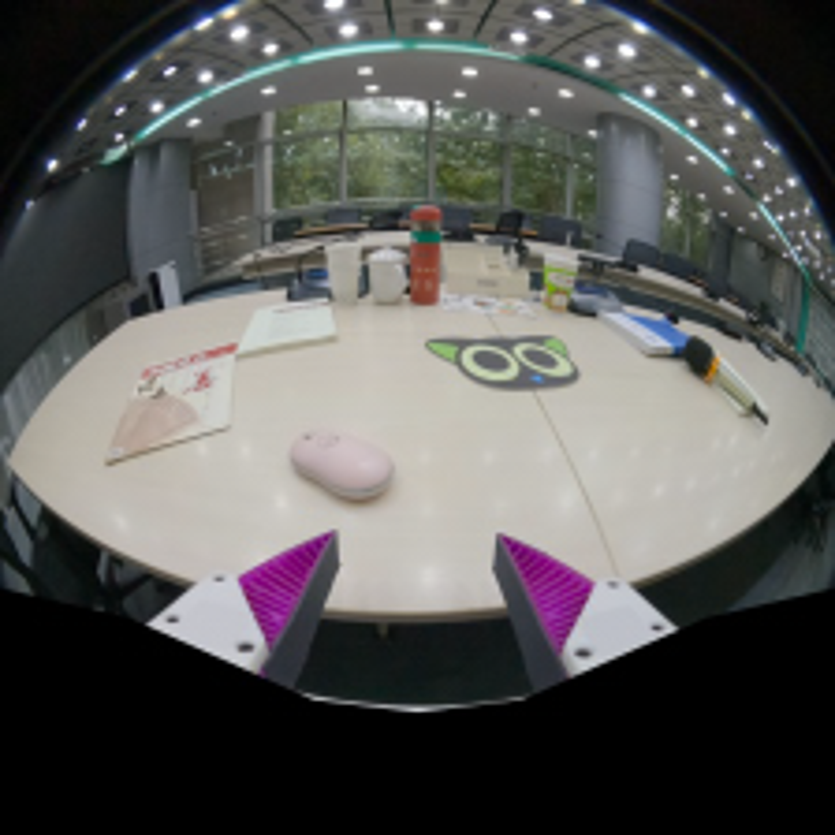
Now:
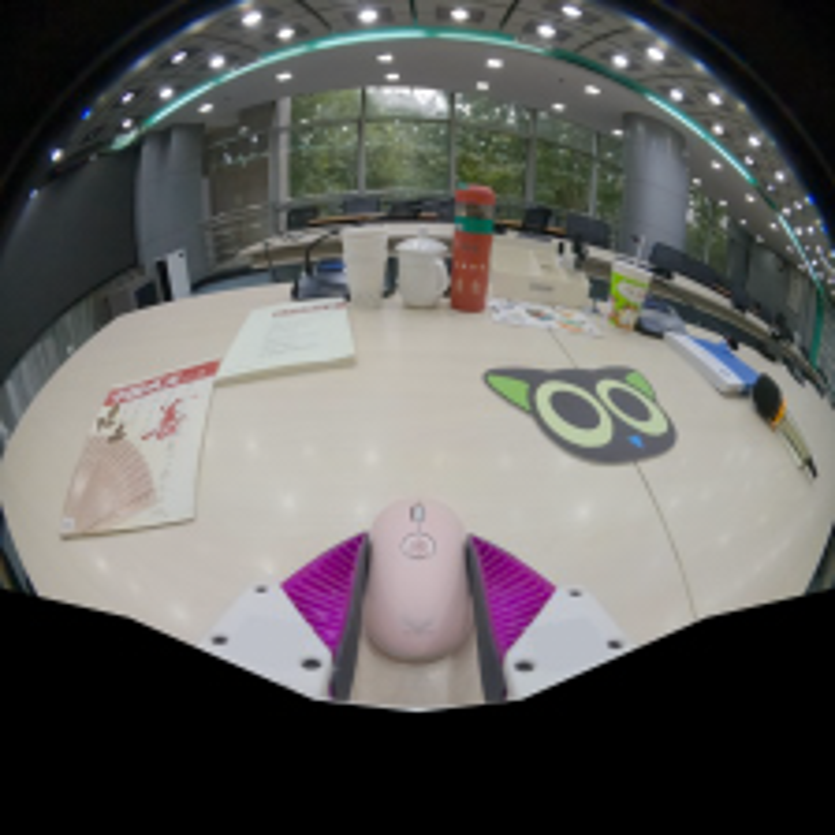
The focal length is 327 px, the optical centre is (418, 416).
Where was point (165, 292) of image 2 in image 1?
[158, 303]
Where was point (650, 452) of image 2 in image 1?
[549, 386]
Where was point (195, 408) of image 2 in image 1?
[223, 371]
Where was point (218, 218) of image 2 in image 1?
[208, 229]
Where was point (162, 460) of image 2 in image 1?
[202, 401]
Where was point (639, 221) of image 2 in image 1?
[613, 219]
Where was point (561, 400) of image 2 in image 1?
[481, 356]
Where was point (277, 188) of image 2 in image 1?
[262, 199]
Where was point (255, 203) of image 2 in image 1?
[242, 214]
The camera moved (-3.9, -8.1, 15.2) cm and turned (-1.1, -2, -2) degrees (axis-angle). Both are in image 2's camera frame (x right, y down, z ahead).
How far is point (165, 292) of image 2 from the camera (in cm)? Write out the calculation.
In image 1: (158, 303)
Lens distortion: too large to triangulate
Estimated depth ≈ 286.9 cm
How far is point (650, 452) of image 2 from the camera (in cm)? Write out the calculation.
In image 1: (549, 386)
Lens distortion: too large to triangulate
Estimated depth ≈ 26.8 cm
